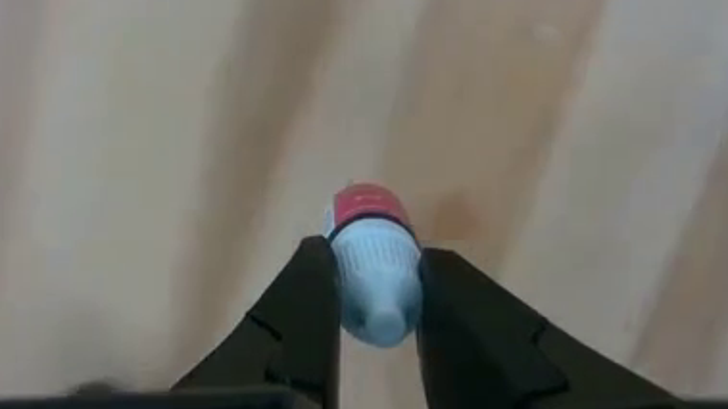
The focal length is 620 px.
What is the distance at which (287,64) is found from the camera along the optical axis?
0.154 m

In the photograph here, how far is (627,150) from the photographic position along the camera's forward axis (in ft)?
0.551

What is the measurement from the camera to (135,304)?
0.561 ft

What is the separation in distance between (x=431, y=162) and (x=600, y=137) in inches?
1.77

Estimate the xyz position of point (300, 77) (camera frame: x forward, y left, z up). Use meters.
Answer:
(0.155, 0.016, 0.032)

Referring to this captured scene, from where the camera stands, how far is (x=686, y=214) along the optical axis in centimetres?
17.5

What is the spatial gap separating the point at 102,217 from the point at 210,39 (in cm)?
5.6

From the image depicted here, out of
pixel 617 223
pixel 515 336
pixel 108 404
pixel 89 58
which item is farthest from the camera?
pixel 617 223

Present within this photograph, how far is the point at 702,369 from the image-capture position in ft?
0.624

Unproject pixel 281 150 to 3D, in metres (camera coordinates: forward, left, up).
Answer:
(0.161, 0.022, 0.014)

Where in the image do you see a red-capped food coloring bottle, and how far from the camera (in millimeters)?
(377,271), 99 millimeters

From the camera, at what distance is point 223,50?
0.152 m

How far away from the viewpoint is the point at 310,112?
158mm

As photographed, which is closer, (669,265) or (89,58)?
(89,58)

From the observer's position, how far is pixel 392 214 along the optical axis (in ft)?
0.379

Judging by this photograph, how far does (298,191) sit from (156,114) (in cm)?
4.2

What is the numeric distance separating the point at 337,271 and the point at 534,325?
0.032 meters
